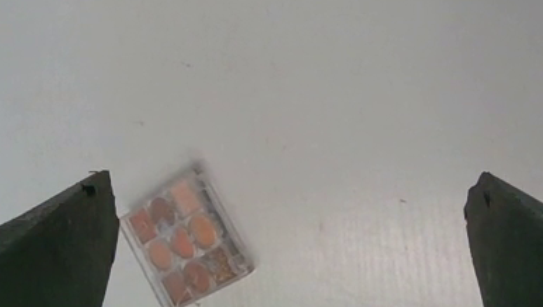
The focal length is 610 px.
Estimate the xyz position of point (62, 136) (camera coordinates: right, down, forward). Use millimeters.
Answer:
(-137, -12, 403)

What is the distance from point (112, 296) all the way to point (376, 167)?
0.222 meters

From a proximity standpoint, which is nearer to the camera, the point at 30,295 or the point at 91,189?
the point at 30,295

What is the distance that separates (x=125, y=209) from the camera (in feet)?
1.264

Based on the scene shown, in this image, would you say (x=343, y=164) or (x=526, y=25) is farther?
(x=343, y=164)

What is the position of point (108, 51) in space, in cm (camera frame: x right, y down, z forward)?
(-9.6, -6.1, 36.0)

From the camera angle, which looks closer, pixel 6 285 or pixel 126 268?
pixel 6 285

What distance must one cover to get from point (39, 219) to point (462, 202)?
0.632 ft

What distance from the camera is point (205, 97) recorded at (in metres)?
0.326

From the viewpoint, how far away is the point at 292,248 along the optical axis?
1.041 feet

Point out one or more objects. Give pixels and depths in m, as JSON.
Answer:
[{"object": "small eyeshadow palette", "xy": [185, 240], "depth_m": 0.352}]

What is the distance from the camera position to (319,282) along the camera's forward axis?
1.026 ft

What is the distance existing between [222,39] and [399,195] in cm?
12.0

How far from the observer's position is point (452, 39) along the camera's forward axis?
244 millimetres

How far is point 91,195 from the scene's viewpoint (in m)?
0.132

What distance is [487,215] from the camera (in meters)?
0.132

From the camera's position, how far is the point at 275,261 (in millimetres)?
326

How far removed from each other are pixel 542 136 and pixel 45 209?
0.623 feet
